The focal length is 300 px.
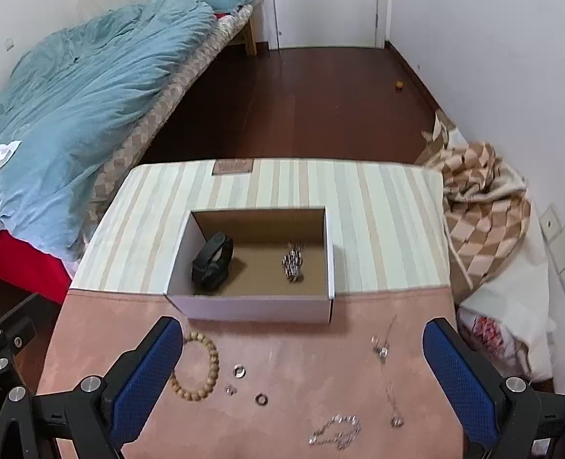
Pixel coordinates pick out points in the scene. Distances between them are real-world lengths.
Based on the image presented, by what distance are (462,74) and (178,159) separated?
4.352 feet

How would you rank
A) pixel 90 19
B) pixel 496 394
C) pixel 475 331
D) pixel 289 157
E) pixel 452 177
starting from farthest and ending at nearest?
pixel 90 19 > pixel 289 157 > pixel 452 177 > pixel 475 331 > pixel 496 394

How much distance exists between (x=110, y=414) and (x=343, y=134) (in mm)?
1382

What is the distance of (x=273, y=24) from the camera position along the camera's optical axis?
77.73 inches

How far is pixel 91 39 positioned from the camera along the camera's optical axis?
1351mm

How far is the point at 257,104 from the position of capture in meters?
1.559

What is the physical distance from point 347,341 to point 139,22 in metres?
1.975

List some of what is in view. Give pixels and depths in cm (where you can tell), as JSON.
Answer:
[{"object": "silver chain bracelet", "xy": [337, 431]}, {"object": "black band", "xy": [213, 263]}, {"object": "striped cloth", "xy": [285, 186], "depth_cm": 48.6}, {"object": "open white cardboard box", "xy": [251, 309], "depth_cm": 31.7}, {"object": "wooden bead bracelet", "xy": [199, 367]}]

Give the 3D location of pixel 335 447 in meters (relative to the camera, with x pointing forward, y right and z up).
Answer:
(0.250, 0.051, -0.226)

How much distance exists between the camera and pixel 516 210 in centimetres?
60.5

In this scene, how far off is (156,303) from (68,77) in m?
1.164

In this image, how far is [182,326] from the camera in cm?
35.3

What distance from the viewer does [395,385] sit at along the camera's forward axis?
28.3 cm

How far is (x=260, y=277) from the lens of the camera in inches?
15.17

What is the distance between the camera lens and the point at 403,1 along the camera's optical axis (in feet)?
4.820

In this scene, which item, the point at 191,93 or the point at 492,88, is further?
the point at 191,93

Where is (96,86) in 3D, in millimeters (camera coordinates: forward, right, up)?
(608, -487, 369)

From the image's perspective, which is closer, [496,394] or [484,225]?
[496,394]
